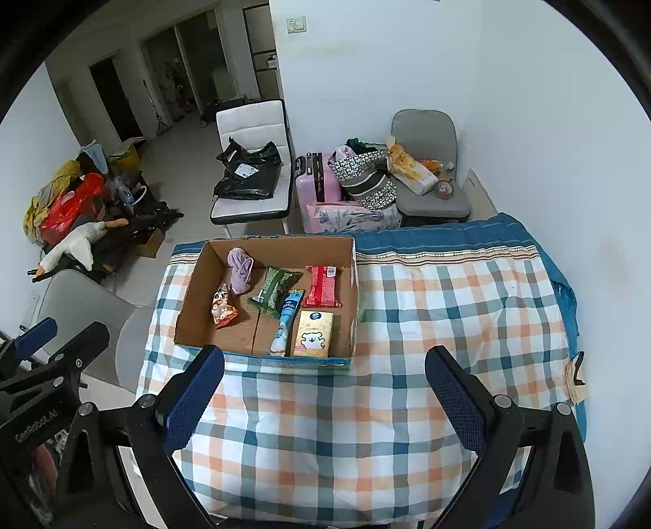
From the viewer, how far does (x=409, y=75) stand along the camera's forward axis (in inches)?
35.27

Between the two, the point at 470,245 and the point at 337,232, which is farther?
the point at 337,232

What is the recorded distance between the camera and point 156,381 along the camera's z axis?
17.79 inches

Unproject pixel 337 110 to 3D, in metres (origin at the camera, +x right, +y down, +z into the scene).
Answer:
(0.076, -0.872, 1.120)

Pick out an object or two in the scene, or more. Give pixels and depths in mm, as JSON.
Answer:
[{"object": "plaid-covered table", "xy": [448, 309], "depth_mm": 508}, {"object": "yellow tissue pack", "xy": [313, 334], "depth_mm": 455}, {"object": "open cardboard box", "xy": [191, 293], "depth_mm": 470}, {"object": "purple cloth", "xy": [239, 271], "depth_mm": 529}]

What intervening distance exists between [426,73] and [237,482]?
1.638 metres

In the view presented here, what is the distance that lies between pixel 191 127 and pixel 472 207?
4.071m

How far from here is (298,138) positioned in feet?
4.200

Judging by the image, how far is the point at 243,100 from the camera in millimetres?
2964

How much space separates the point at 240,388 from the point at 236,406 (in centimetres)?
3.8

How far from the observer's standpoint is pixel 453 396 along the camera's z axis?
0.080 meters

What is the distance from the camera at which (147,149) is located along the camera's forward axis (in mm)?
2967

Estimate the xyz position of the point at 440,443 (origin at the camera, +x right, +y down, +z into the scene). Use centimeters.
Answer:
(22.6, 32.3, 36.5)

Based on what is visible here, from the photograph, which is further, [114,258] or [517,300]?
[114,258]

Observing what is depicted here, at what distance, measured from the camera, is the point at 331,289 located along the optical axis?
1.730 ft

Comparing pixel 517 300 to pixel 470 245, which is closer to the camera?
pixel 517 300

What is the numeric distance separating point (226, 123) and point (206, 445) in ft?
4.695

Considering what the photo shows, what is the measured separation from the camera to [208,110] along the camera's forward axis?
9.578ft
